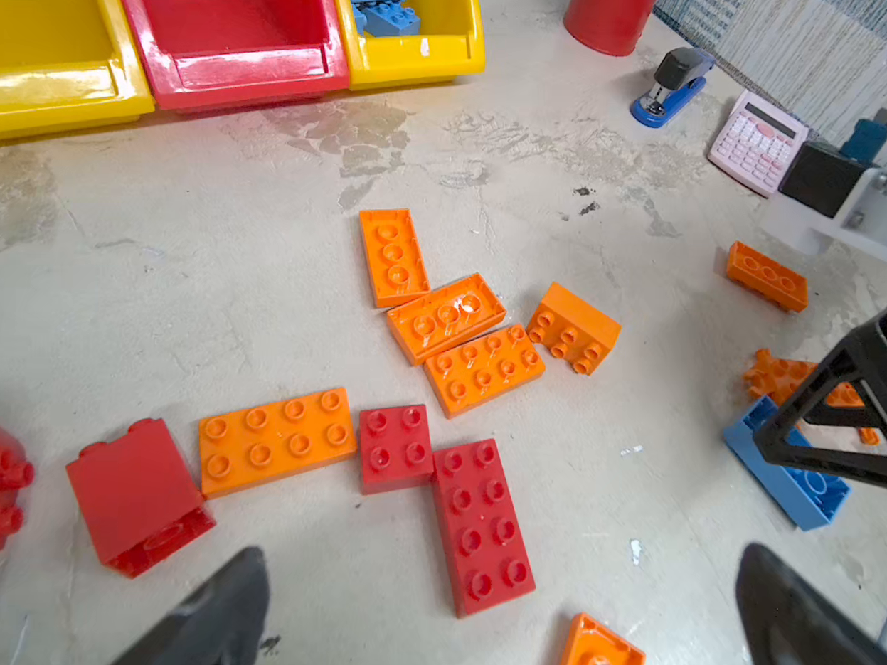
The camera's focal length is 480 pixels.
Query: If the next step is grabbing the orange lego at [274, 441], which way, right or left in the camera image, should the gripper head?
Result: Left.
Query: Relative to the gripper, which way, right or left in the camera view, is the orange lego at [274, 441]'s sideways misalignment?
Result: Left.
